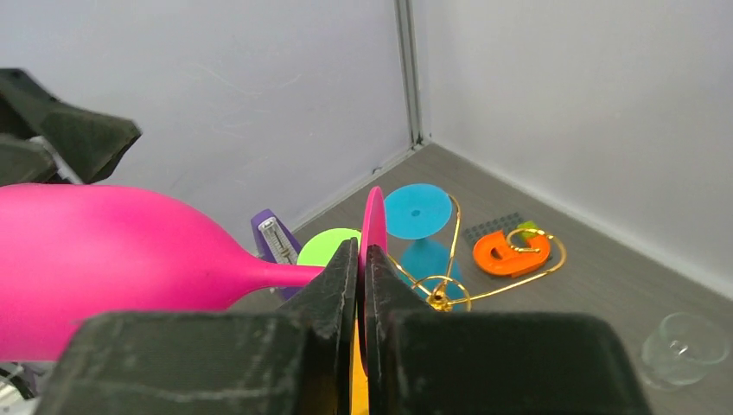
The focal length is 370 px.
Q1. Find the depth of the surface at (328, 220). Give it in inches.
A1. The depth is 35.2in.

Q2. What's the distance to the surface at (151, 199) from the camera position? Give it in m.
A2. 0.157m or so.

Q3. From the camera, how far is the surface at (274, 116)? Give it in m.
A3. 0.788m.

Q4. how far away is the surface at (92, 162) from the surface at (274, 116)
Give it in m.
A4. Around 0.539m, point to point.

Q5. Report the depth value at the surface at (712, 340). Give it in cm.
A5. 46.8cm.

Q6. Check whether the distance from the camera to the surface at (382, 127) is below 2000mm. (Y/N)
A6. Y

